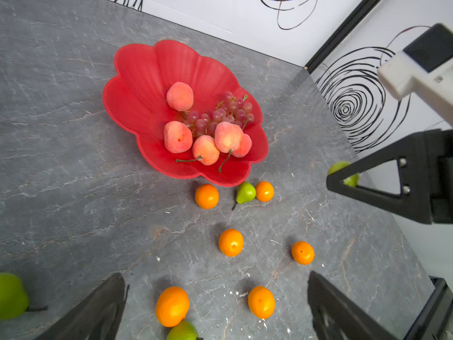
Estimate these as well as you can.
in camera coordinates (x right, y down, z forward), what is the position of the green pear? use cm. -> (4.4, 3.0, 29.0)
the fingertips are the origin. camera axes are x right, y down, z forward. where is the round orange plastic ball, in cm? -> (-4.2, 6.9, 8.8)
